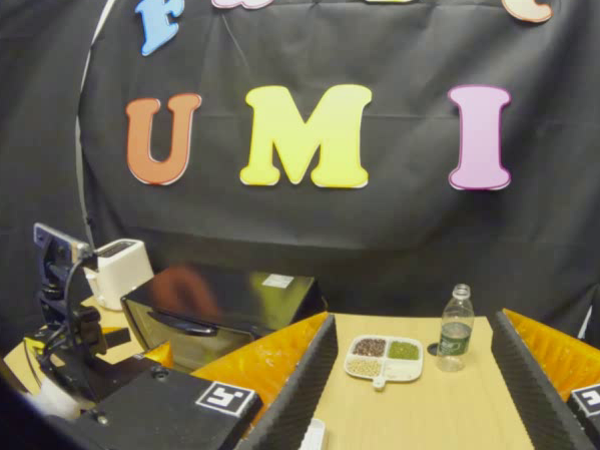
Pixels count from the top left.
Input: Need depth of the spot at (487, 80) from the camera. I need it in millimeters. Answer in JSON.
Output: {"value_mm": 608}
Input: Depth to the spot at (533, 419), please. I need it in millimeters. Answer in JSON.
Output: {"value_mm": 67}
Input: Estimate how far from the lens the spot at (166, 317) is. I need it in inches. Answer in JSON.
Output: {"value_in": 20.4}
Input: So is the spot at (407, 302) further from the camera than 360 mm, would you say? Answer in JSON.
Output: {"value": true}
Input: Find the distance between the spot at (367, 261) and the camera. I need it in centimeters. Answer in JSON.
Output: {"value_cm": 80.3}
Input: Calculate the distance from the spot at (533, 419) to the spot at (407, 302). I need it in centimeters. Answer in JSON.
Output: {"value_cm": 77.6}
